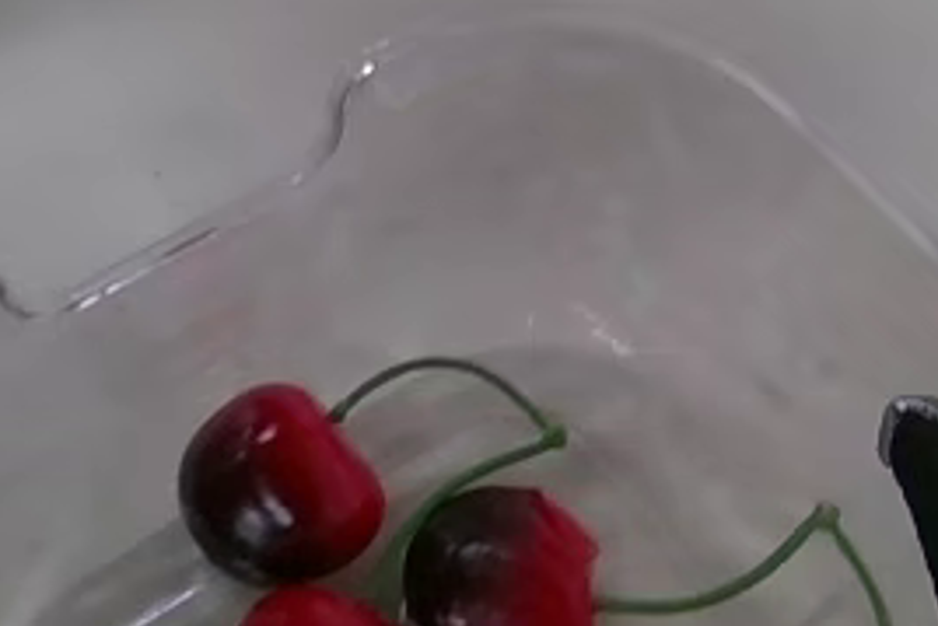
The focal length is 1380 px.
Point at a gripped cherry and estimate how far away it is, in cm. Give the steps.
Pixel: (278, 494)
Edge pixels: (215, 416), (332, 569)
Size in the image = √((332 - 215)² + (569 - 416)²) = 193 px
True size ≈ 3.1 cm
Depth = focal length · true size / size in the image = 1380 · 3.1 / 193 = 22.2 cm
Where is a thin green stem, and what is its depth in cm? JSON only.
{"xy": [712, 599], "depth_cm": 22.1}
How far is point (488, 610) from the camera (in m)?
0.210
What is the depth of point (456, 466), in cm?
23.6
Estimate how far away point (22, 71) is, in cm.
28.6
